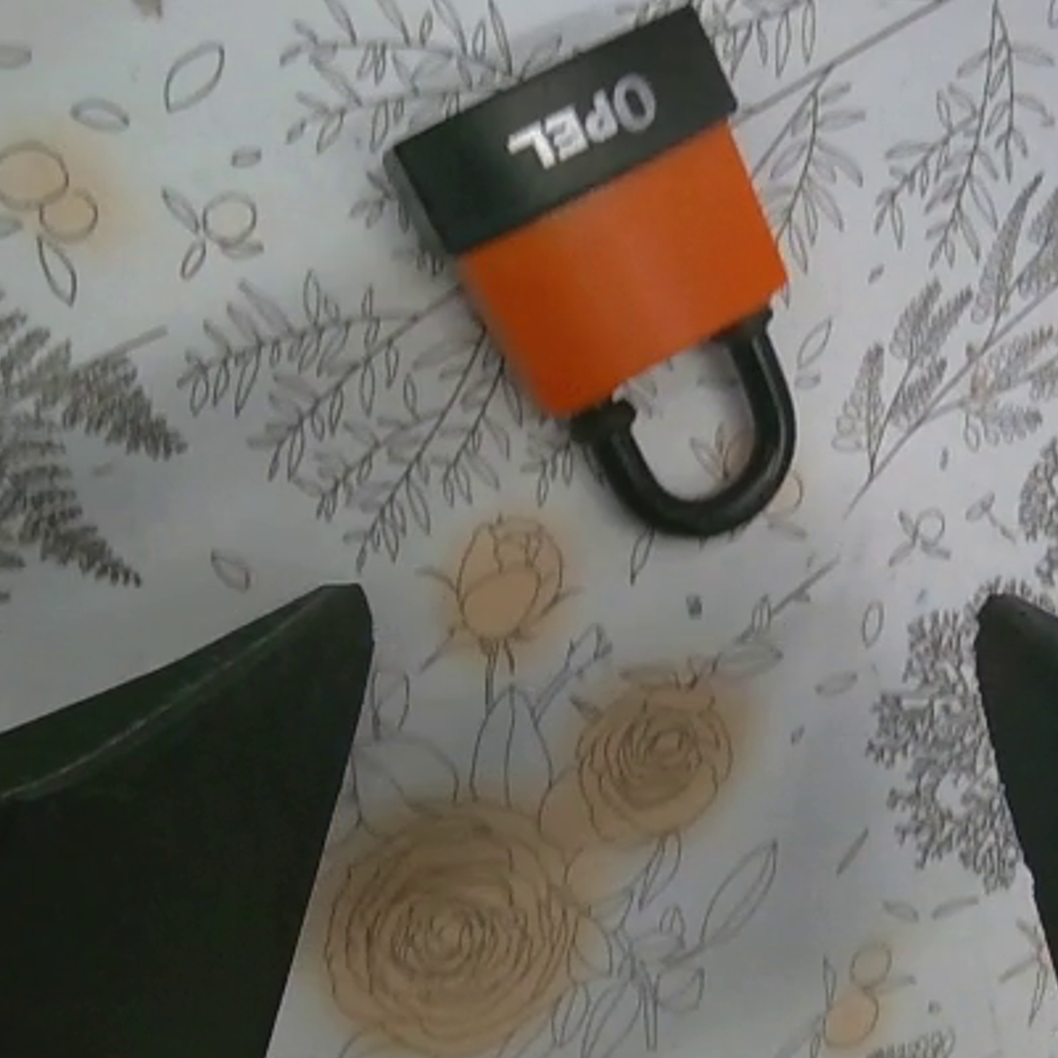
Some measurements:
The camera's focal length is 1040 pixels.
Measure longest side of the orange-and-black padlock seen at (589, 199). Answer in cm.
The span of the orange-and-black padlock seen at (589, 199) along its longest direction is 7.1 cm.
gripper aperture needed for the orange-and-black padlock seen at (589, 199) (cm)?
Measured across, the orange-and-black padlock seen at (589, 199) comes to 4.1 cm.
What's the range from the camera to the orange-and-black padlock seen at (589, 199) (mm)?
The camera is separated from the orange-and-black padlock seen at (589, 199) by 134 mm.
